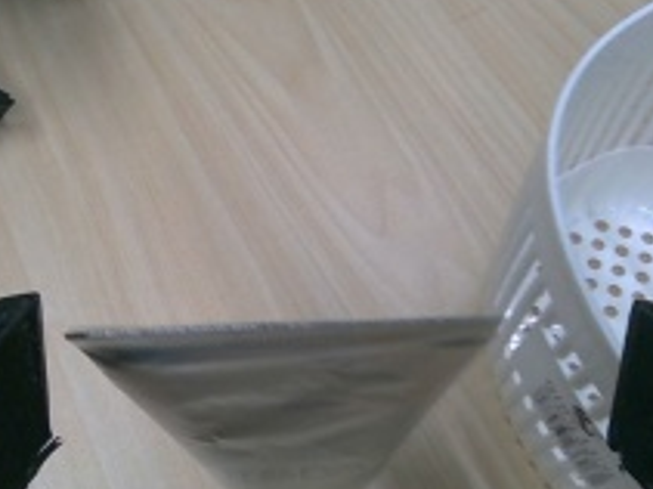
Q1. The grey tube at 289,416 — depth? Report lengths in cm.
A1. Approximately 11.2 cm.

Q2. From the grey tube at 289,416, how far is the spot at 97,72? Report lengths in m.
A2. Approximately 0.238 m.

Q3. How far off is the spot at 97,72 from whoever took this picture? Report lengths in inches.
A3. Approximately 11.9 in.

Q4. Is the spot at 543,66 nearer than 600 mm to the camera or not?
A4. Yes.

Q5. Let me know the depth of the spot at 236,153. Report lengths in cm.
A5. Approximately 28.1 cm.

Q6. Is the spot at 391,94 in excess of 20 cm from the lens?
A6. Yes.

